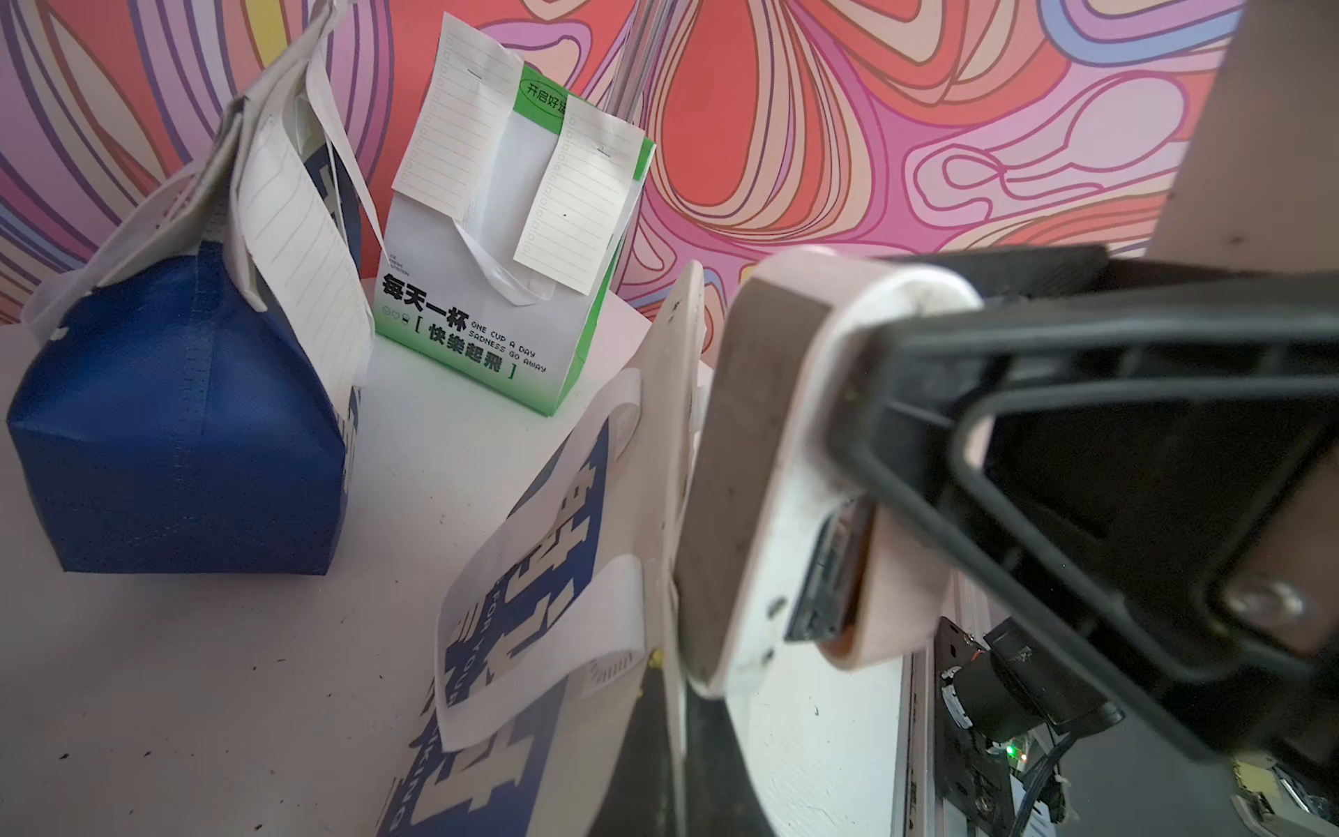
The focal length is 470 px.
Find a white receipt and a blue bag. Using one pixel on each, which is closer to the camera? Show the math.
White receipt: at (588, 178), depth ≈ 41.2 cm
Blue bag: at (183, 428), depth ≈ 21.1 cm
Compare the depths: 21.1 < 41.2
Closer: blue bag
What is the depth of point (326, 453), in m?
0.245
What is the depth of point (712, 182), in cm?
72.4
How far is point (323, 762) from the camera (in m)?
0.245
